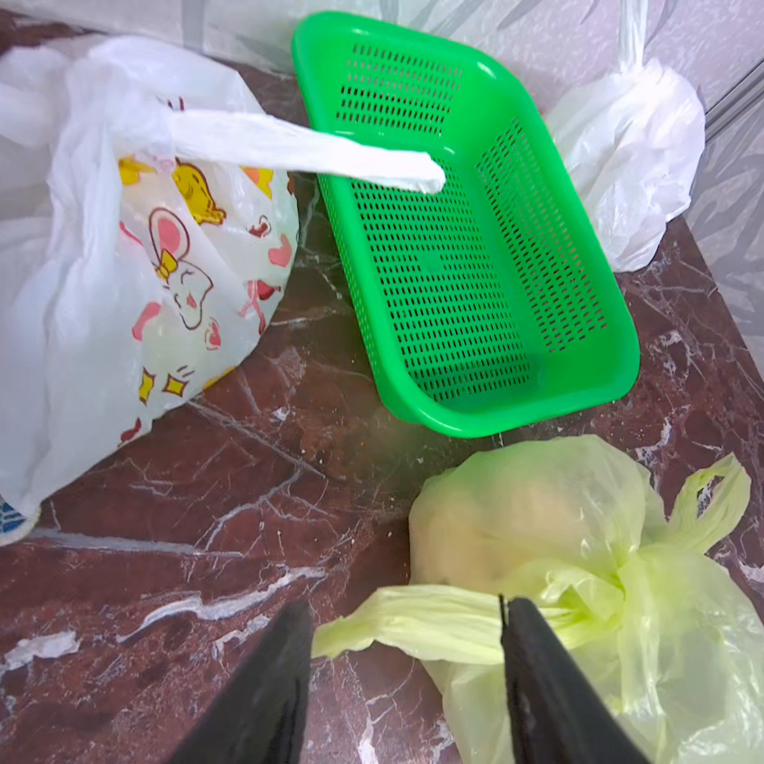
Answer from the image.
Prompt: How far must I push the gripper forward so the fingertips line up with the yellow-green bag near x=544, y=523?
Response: 12.3 centimeters

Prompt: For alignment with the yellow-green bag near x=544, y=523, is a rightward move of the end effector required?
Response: yes

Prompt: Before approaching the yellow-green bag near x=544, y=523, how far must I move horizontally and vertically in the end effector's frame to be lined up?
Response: right 7.9 centimeters; down 9.3 centimeters

